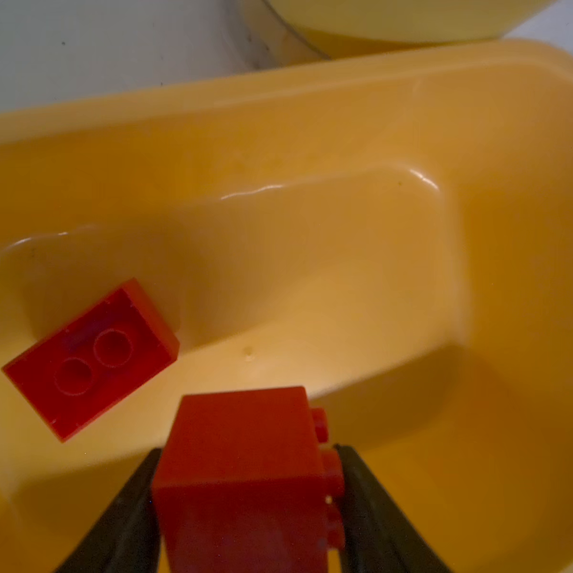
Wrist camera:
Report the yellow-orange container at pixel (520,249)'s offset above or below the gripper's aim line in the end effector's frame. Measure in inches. up by 1.6 inches
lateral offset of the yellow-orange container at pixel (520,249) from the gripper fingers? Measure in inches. right by 4.3 inches
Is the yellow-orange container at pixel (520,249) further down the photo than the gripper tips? no
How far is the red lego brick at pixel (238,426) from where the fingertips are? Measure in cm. 1.8 centimetres
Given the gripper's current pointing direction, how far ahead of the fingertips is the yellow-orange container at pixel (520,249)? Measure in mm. 59 millimetres
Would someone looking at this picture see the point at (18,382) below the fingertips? no
